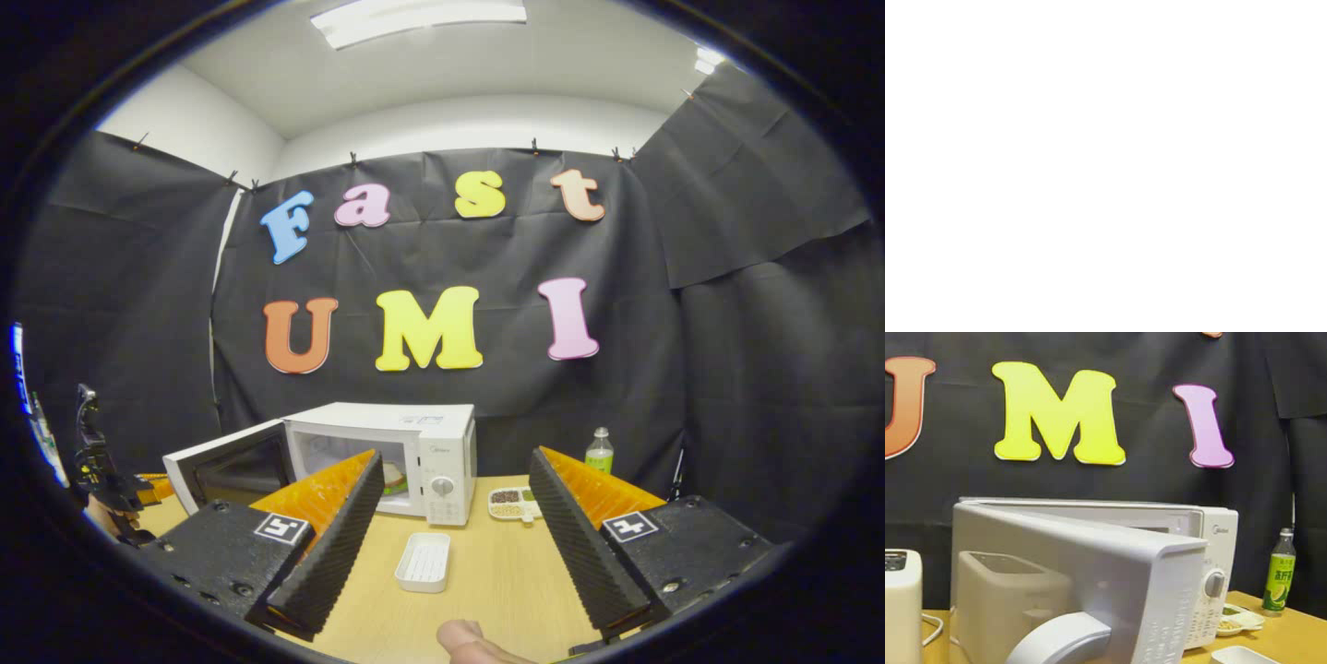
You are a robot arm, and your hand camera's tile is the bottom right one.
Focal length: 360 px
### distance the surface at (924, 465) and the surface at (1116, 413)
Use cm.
53.0 centimeters

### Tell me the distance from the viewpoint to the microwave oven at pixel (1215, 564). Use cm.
50.3 centimeters

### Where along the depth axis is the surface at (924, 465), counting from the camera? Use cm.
69.8 centimeters

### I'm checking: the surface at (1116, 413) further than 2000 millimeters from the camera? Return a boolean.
false

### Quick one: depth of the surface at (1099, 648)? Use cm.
14.1 centimeters

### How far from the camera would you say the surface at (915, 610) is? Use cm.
30.8 centimeters

